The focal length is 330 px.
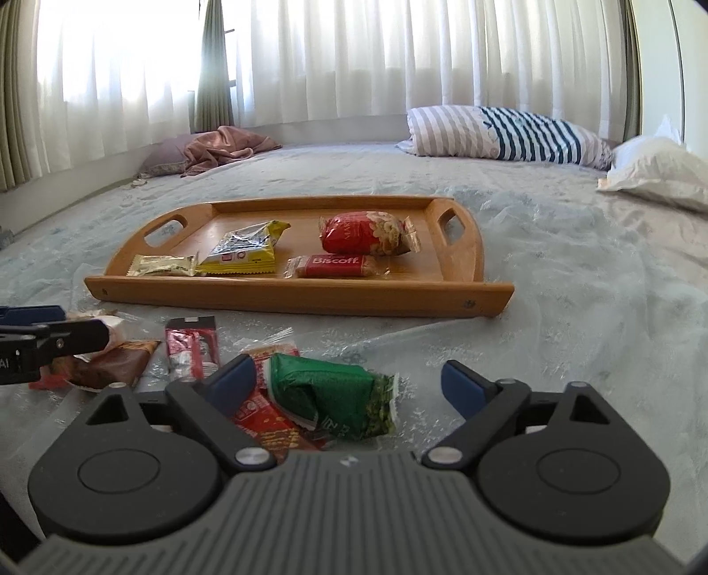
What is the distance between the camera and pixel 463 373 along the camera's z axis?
0.112m

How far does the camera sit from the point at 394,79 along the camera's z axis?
1.424m

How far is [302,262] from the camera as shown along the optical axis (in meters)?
0.276

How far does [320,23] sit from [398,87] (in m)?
0.558

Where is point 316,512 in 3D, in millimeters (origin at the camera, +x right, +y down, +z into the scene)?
(-5, 35, 42)

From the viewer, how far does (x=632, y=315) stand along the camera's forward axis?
192mm

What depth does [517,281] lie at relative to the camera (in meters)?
0.249

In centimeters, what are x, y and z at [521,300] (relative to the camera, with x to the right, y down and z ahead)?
(12.8, 1.4, 22.6)

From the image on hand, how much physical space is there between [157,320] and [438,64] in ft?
5.465

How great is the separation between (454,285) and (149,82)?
5.185ft

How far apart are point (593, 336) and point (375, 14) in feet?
5.761

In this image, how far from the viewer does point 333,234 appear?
11.03 inches

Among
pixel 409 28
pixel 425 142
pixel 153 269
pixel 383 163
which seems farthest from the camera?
pixel 409 28

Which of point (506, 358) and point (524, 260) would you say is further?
point (524, 260)

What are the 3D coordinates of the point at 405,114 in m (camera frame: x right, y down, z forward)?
(0.273, -0.850, 1.503)

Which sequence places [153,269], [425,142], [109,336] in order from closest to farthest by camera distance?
[109,336] < [153,269] < [425,142]

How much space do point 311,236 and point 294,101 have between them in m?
1.550

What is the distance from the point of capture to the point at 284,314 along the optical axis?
0.763ft

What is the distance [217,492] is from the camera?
4.5cm

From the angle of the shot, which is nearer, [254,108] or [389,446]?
[389,446]

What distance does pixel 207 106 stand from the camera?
4.745 feet

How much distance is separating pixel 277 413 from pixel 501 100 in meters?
1.740

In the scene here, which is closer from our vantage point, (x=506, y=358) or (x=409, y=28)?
(x=506, y=358)
